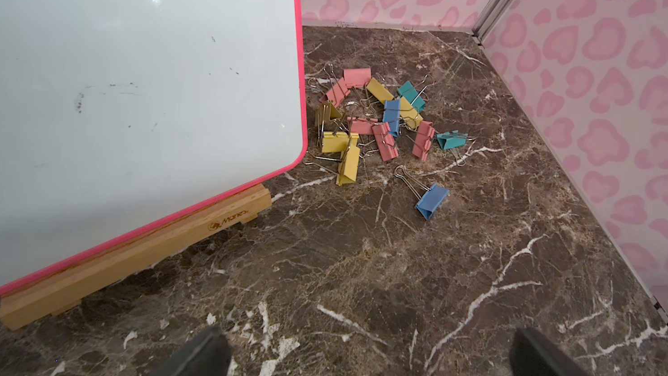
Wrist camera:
The wooden stand seen at (x=57, y=292) is located 9.8 inches from the end effector's fingertips.
The yellow clip seen at (x=375, y=86) is located 17.1 inches from the end effector's fingertips.
